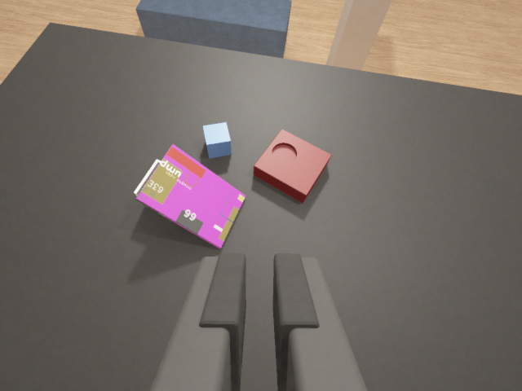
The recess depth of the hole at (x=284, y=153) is 5 mm.
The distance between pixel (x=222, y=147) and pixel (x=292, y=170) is 95 mm.
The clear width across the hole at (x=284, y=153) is 32 mm.
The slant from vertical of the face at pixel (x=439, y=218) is 90°.
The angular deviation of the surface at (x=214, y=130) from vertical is 90°.
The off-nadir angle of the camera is 26°.
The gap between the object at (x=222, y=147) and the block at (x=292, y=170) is 42 mm.
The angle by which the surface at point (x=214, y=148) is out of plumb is 0°.
